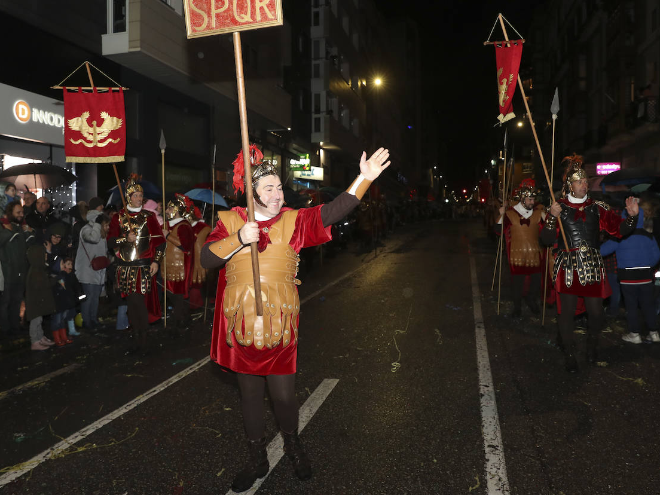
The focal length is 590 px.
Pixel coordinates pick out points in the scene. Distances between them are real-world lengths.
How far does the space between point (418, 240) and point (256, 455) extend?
26.4m

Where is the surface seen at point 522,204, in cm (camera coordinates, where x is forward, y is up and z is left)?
(965, 70, -308)

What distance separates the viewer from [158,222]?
7591 mm

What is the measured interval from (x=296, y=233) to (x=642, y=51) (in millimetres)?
28512

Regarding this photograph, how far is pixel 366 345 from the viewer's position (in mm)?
7561

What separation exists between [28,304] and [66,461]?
13.4ft

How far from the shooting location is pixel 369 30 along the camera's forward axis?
177ft

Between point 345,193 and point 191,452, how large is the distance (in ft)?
7.18

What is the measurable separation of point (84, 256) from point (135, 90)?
957 centimetres

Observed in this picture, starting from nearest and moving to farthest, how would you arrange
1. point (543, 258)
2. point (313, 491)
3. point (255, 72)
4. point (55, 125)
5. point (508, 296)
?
1. point (313, 491)
2. point (543, 258)
3. point (508, 296)
4. point (55, 125)
5. point (255, 72)

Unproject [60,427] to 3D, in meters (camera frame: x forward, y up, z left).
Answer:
(4.77, -1.46, 2.19)

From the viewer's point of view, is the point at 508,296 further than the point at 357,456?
Yes

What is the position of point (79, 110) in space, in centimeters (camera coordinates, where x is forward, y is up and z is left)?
(896, 209, 384)

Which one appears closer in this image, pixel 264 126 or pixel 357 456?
pixel 357 456

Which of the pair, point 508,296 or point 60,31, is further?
point 60,31

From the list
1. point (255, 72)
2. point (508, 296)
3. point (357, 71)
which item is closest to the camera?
point (508, 296)

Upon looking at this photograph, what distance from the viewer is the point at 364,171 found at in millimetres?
3553

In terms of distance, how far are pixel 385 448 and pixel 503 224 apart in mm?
6508

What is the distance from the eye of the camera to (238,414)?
4.99 m

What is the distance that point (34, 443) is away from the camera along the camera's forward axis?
445 centimetres

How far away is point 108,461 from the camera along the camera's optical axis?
4.09 m

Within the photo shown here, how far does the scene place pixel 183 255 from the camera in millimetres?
8596

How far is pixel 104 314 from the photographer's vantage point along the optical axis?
394 inches
